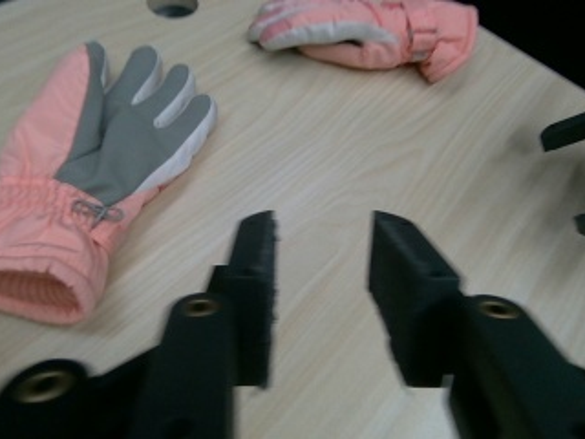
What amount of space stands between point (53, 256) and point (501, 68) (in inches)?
17.48

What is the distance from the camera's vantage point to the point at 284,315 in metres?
0.250

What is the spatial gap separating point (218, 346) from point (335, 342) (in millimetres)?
198

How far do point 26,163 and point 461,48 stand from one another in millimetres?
364

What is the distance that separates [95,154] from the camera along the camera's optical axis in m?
0.260

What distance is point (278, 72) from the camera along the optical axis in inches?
14.27

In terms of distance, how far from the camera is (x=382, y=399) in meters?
0.234

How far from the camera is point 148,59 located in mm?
317

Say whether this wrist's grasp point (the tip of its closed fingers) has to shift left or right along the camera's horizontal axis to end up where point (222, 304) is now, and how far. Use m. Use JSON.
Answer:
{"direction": "left", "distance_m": 0.022}

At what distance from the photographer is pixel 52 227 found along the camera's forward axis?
0.700 ft

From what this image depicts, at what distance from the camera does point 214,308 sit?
71 mm

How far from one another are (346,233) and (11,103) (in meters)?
0.273

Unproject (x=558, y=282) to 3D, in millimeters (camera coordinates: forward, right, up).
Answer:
(295, 198, -47)

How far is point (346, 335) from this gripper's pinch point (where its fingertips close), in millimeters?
155

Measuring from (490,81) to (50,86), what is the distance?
39.7cm

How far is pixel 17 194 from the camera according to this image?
22.6cm

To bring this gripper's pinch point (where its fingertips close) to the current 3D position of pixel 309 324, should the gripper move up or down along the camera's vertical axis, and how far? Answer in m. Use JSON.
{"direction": "down", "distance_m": 0.060}

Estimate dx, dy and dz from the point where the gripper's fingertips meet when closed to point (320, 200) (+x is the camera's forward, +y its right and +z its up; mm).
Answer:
(186, 12, 21)

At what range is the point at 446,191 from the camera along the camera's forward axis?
0.323 metres

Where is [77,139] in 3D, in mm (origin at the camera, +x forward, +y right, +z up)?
(258, -142, 52)

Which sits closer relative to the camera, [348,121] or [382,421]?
[382,421]

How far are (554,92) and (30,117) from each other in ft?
1.564

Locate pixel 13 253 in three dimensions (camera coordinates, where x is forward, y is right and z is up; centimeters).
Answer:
(20.2, -14.5, -1.8)

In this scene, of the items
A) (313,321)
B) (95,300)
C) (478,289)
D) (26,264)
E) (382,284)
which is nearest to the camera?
(382,284)

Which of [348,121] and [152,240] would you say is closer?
[152,240]

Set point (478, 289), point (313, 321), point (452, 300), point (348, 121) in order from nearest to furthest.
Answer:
point (452, 300) < point (313, 321) < point (478, 289) < point (348, 121)

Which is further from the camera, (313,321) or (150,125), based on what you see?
(150,125)
